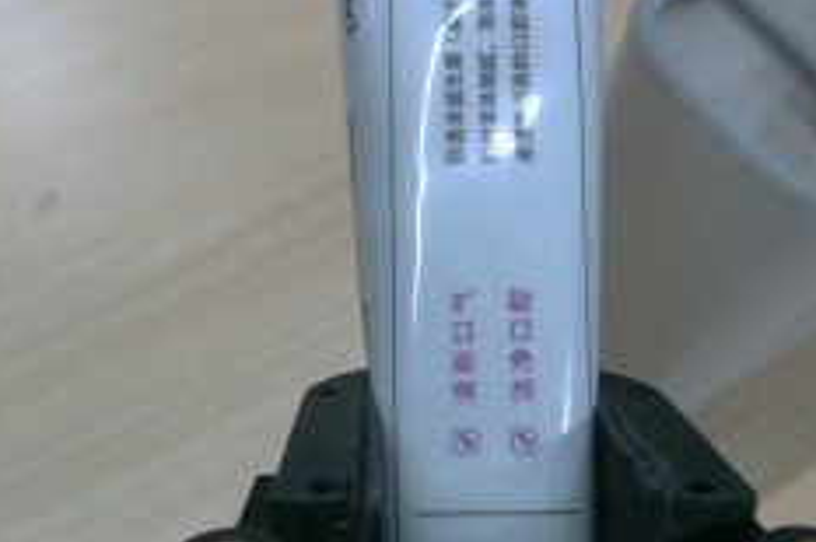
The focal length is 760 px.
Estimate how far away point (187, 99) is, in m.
0.30
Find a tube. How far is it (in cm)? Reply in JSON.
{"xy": [471, 33], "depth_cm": 9.1}
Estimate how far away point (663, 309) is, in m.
0.20
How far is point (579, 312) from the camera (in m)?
0.09
